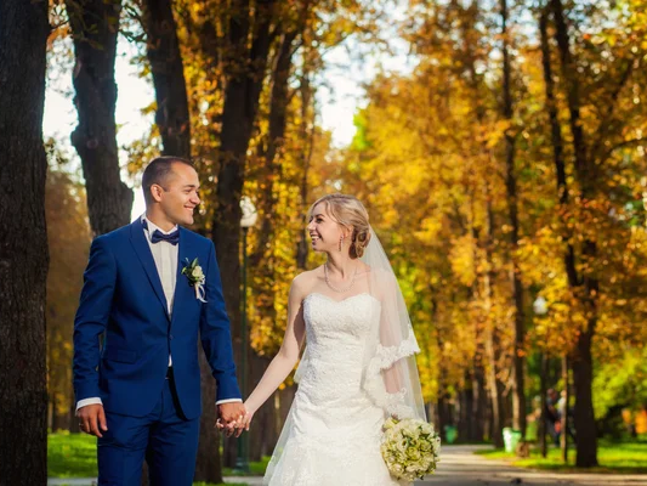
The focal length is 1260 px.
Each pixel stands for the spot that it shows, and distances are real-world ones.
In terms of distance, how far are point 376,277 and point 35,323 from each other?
2.86 meters

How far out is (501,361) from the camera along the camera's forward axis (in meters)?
41.6

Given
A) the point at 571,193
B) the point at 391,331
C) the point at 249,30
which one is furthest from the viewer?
the point at 571,193

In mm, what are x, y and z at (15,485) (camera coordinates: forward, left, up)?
(9404, 2308, -1812)

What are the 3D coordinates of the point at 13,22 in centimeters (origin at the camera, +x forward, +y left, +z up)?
(990, 244, 174)

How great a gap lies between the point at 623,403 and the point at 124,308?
5367 cm

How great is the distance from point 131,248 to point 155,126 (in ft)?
43.8

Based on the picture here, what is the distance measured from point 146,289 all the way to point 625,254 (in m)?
20.8

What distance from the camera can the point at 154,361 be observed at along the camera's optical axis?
6.58 meters

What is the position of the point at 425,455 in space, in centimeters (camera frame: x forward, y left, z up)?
(785, -64, -132)

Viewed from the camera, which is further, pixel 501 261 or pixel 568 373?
pixel 501 261

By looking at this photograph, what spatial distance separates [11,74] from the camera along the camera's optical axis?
9.79 meters

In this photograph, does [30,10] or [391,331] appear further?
[30,10]

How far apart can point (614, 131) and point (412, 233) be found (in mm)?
23520

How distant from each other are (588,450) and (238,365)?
32.0 feet

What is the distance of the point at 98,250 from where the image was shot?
6761 millimetres

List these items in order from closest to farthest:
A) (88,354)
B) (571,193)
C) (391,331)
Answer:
1. (88,354)
2. (391,331)
3. (571,193)

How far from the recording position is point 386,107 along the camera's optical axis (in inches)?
1584

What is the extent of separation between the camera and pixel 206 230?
20942mm

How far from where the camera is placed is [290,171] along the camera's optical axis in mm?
31955

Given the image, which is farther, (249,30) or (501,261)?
(501,261)

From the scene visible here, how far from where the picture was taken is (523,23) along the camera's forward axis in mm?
32769

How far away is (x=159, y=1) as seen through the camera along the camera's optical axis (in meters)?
16.7
